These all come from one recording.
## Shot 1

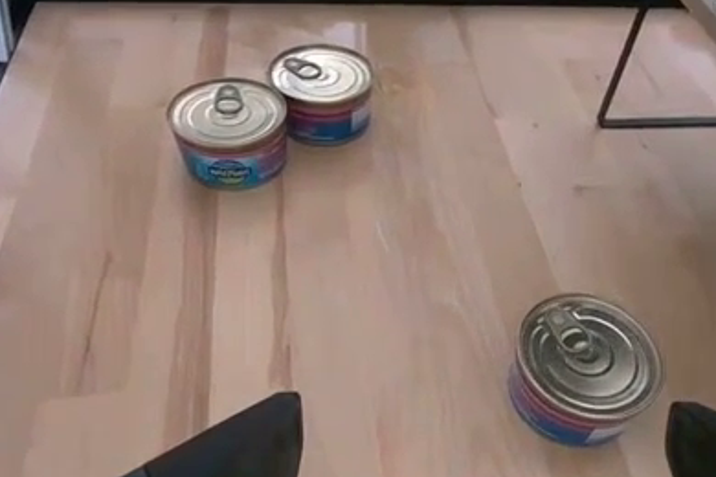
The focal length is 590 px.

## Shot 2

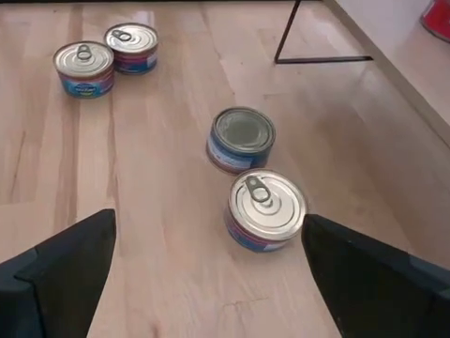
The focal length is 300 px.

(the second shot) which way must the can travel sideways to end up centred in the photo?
Right
